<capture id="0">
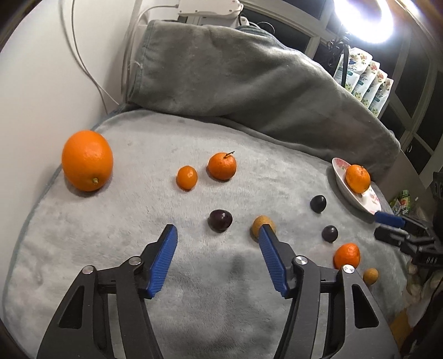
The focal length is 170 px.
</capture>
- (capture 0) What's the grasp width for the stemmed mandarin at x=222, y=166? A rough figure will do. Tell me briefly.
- Around 4 centimeters across.
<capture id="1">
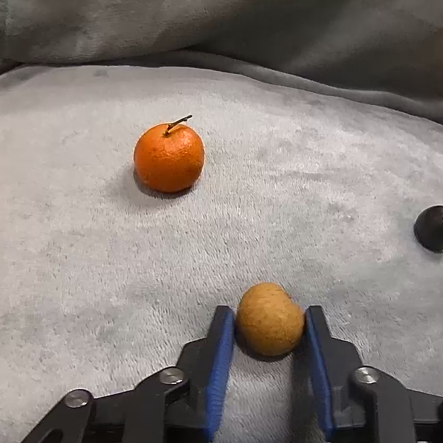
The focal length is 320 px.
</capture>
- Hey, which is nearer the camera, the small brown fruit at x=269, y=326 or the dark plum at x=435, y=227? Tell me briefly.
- The small brown fruit sits closer.
